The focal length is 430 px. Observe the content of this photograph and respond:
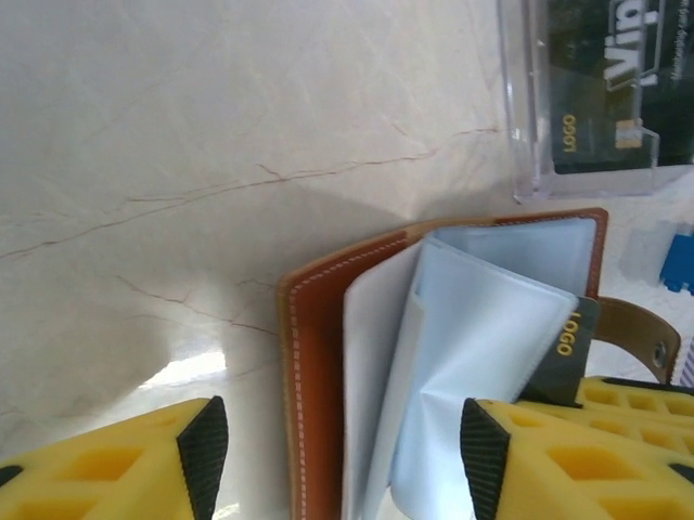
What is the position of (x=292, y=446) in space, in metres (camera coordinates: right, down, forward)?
(-0.015, 0.056, 0.128)

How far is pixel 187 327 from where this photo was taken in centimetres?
10.6

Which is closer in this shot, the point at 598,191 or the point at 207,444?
the point at 207,444

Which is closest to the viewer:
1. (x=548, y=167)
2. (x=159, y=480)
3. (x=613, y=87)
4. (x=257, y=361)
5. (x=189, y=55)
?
(x=159, y=480)

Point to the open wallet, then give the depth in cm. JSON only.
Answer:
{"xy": [315, 358], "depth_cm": 12.3}

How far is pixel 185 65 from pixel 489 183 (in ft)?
0.403

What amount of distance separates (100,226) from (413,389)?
0.332ft

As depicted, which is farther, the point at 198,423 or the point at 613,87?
the point at 613,87

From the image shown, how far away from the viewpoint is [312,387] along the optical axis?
125 mm

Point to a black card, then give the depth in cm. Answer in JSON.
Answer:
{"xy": [562, 352], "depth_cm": 13.9}

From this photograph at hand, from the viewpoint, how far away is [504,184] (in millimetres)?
177

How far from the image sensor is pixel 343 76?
11.6 centimetres

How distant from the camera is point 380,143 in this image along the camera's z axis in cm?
13.0

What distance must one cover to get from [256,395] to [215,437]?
0.038 metres

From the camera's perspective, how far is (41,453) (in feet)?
0.216

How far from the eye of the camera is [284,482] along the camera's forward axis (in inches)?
5.47

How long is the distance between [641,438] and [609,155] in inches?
4.19

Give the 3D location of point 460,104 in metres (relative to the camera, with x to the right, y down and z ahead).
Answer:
(0.042, -0.055, 0.149)

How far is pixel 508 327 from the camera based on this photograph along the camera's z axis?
0.136 m
